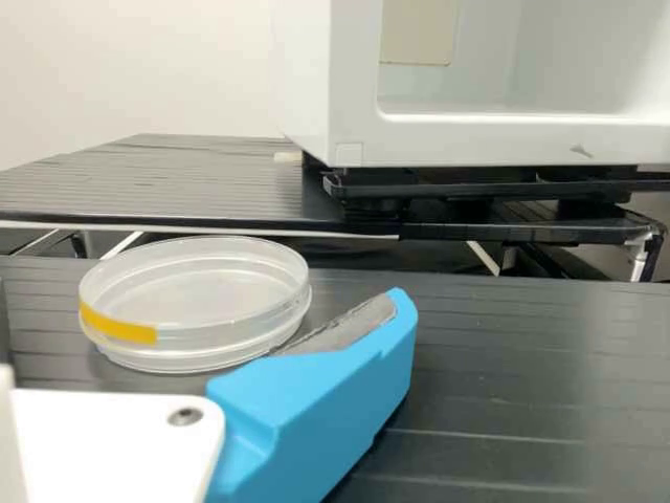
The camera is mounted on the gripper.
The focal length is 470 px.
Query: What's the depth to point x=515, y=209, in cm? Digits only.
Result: 42.8
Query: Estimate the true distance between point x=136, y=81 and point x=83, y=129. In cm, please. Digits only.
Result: 16.0
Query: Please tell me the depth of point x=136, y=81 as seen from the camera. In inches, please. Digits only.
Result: 38.3
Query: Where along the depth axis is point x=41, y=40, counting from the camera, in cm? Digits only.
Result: 94.2
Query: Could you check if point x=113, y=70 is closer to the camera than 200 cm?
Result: yes
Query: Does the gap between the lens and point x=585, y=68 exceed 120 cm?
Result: no
